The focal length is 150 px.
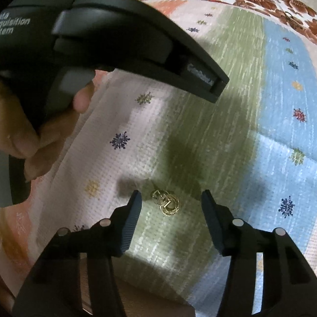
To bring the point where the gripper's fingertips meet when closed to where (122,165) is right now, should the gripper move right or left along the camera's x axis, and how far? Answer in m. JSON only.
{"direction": "left", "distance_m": 0.050}

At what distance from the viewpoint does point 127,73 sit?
0.617 ft

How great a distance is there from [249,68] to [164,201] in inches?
8.01

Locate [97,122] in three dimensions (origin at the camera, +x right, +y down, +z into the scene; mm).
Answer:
(-77, -45, 173)

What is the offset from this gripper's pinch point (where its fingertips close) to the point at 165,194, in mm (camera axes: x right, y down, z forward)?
(-7, -3, 4)

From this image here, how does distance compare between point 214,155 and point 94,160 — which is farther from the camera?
point 94,160

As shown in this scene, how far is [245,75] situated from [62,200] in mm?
281

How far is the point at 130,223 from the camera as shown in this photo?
0.288ft

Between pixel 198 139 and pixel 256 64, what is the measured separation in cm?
15.8

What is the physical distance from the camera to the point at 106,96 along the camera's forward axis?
184 mm

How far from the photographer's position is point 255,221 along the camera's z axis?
10.8 centimetres

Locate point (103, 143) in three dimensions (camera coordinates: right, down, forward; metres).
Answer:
(-0.062, -0.017, 0.162)

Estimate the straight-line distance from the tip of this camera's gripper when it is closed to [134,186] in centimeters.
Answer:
3.8

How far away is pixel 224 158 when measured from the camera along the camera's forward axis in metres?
0.131

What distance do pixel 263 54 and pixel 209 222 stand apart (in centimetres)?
26.0

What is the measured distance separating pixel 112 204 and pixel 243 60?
25.2cm

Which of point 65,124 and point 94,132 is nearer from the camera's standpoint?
point 65,124

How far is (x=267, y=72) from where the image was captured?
14.4 centimetres

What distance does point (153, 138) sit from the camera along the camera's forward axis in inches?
5.92

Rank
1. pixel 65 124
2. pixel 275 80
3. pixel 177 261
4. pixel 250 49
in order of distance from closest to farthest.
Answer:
pixel 65 124, pixel 177 261, pixel 275 80, pixel 250 49

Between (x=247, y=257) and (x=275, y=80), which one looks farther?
(x=275, y=80)

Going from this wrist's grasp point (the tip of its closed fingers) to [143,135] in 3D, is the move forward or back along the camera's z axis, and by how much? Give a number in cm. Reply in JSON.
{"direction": "forward", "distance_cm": 2.5}

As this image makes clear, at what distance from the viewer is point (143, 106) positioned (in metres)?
0.164

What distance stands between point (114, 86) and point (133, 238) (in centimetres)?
18.9

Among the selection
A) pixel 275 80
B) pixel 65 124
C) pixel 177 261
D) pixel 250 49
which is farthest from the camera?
pixel 250 49

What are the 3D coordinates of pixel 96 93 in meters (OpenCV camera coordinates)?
(-0.092, -0.093, 0.191)

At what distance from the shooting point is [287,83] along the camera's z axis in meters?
0.133
